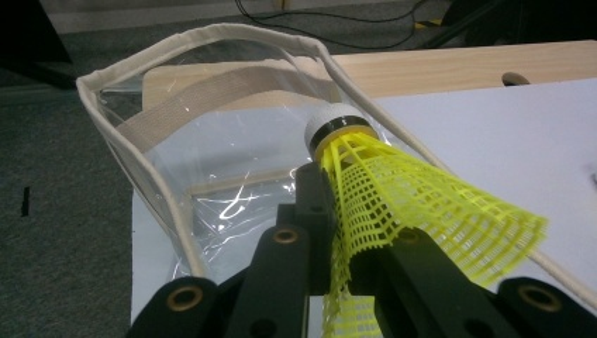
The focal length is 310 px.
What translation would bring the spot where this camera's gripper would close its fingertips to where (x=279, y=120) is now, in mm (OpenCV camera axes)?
(-33, -65, 247)

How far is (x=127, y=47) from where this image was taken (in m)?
1.281

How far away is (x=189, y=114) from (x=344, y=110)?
135 millimetres

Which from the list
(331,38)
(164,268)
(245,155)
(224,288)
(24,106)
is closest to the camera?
(224,288)

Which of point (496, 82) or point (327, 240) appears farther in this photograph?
point (496, 82)

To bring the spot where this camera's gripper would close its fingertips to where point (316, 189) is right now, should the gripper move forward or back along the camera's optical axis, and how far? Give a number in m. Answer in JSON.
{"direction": "back", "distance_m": 0.024}

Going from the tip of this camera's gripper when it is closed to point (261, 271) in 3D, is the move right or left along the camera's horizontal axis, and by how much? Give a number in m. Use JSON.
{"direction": "left", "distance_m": 0.017}

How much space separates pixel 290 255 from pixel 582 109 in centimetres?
57.0

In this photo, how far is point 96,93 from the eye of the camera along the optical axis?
17.8cm

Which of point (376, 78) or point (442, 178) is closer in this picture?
point (442, 178)

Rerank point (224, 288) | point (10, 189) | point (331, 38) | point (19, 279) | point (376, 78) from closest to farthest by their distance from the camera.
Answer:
point (224, 288) → point (376, 78) → point (19, 279) → point (10, 189) → point (331, 38)

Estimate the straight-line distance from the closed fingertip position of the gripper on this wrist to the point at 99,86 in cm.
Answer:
15.6

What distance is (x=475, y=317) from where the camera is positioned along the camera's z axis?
4.9 centimetres

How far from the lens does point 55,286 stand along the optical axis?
855 millimetres

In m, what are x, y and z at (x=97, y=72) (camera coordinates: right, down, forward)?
(-0.120, -0.058, 0.181)

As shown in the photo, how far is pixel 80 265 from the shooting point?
34.95 inches

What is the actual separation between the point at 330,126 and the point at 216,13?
1.532 metres

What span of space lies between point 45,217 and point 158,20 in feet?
3.096

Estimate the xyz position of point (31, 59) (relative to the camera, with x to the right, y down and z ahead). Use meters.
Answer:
(-1.001, -0.410, 1.135)

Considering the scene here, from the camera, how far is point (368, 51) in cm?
146.8

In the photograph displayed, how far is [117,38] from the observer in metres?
1.295

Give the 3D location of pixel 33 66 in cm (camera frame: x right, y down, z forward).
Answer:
(-93.7, -36.1, 106.7)

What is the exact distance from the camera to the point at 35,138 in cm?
105.0

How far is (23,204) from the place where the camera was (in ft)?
3.098

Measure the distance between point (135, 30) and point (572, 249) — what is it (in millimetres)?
1586

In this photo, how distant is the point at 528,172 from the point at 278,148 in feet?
1.021

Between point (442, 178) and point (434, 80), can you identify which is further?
point (434, 80)
